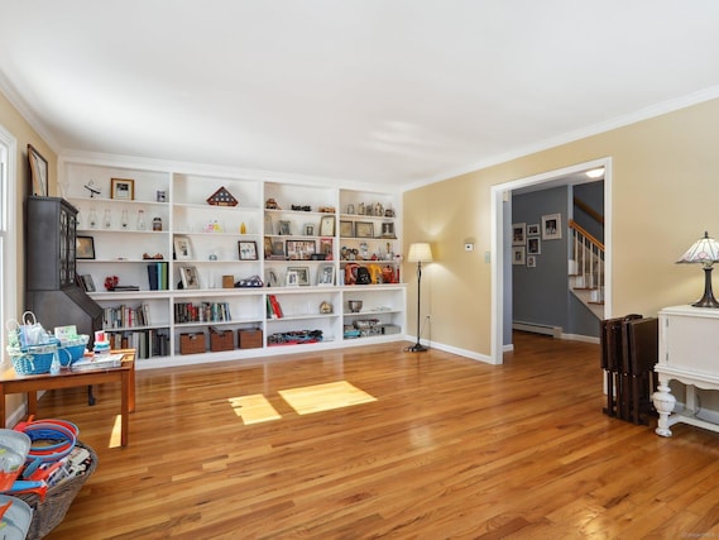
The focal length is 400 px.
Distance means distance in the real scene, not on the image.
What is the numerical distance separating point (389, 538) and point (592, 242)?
5979mm

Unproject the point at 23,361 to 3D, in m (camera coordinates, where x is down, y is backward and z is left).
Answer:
(0.55, -2.34, 2.03)

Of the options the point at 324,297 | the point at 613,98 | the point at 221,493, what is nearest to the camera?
the point at 221,493

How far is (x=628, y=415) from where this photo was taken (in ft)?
10.0

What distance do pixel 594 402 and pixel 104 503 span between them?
3.57 m

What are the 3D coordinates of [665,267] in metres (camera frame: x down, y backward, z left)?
(-0.02, -3.25, -2.40)

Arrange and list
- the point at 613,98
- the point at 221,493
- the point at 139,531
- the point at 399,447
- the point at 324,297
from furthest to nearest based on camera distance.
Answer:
the point at 324,297
the point at 613,98
the point at 399,447
the point at 221,493
the point at 139,531

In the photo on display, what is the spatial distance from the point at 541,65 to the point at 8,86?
11.8 feet

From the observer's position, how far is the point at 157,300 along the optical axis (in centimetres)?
485

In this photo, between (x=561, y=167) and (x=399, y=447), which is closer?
(x=399, y=447)

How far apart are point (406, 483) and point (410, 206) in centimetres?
456

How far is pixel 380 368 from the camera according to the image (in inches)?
179

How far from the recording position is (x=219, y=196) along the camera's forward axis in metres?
5.06

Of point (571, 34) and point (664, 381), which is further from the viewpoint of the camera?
point (664, 381)

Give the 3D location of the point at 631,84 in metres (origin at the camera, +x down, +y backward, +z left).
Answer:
(-1.31, -2.90, -1.91)

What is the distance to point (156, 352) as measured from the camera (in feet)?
15.1

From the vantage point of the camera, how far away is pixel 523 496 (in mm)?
2033

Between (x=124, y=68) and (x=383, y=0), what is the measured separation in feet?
5.70

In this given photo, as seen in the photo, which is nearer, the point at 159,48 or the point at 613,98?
the point at 159,48

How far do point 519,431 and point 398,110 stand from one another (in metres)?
2.58

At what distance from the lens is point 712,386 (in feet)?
8.52

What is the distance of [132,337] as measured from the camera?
4452mm

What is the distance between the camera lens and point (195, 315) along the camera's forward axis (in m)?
4.84
